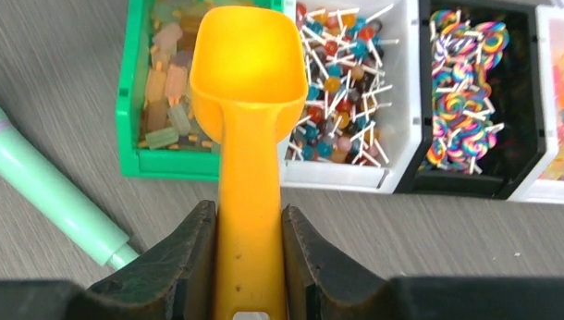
- distance camera to the point at <65, 18>: 36 centimeters
- distance camera to the point at <263, 259>: 12 centimeters
- distance camera to the point at <290, 187>: 39 centimeters
- distance camera to the point at <409, 207>: 41 centimeters
